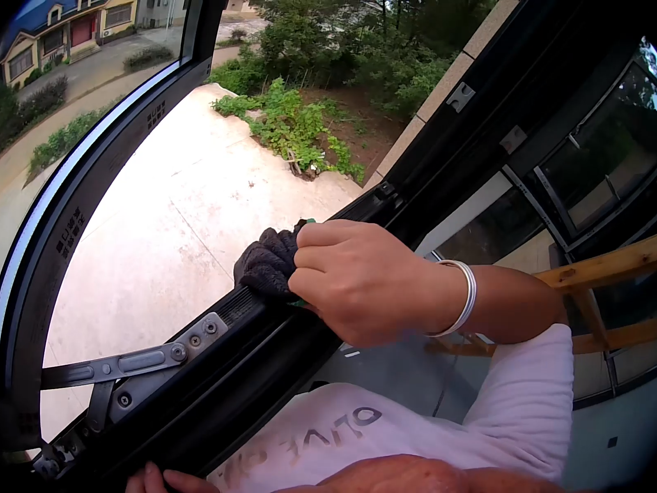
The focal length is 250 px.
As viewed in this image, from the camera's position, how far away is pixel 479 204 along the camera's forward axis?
92.7cm

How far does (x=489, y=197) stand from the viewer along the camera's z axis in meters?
0.88

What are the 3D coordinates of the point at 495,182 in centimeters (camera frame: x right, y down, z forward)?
(67.7, -26.0, 83.6)

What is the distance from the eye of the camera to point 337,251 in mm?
171

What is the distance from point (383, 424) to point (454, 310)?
141mm

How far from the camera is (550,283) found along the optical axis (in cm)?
42.3

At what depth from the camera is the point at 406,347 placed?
6.004 ft

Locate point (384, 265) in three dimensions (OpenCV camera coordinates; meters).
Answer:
(0.037, 0.013, 0.165)

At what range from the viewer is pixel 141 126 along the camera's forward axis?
20.9 cm

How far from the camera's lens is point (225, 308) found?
20.0 centimetres

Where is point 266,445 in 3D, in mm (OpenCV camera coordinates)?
(-68, 219, 207)

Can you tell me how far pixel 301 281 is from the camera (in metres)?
0.17

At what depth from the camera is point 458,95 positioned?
222 mm
